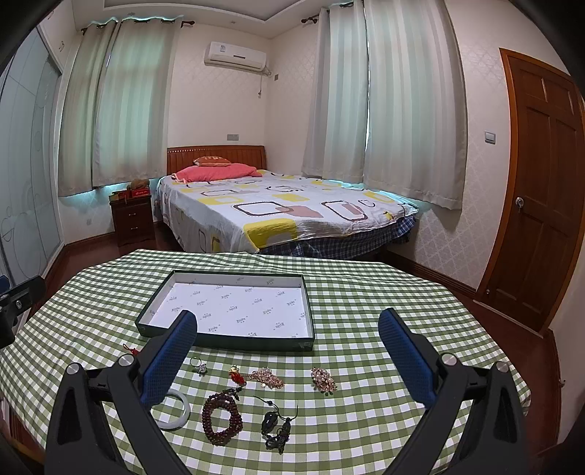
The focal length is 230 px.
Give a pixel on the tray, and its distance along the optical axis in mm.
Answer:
(309, 342), 345 mm

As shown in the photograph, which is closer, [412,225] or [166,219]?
[412,225]

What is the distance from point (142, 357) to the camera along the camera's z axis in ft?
0.22

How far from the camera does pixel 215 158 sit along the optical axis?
222.6 cm

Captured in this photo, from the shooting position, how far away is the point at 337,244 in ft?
3.42

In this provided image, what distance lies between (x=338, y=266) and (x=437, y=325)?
0.36 m

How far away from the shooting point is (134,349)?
307mm

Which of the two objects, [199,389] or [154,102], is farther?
[154,102]

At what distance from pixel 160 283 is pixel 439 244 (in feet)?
5.87

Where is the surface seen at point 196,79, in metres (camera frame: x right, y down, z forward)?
(-1.087, -2.093, 1.972)

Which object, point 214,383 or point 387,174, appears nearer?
point 214,383

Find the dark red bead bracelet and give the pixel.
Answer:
(222,418)

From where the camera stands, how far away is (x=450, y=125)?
3.432ft

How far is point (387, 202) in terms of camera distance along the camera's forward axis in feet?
4.87

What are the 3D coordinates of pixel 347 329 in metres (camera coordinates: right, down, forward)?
(0.121, 0.154, 0.411)

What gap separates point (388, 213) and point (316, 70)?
5.581 ft

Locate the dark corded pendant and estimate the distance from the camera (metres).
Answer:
[268, 421], 0.221 metres

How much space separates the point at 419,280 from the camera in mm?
608

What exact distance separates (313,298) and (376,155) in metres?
1.61

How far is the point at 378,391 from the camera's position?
27.2 centimetres
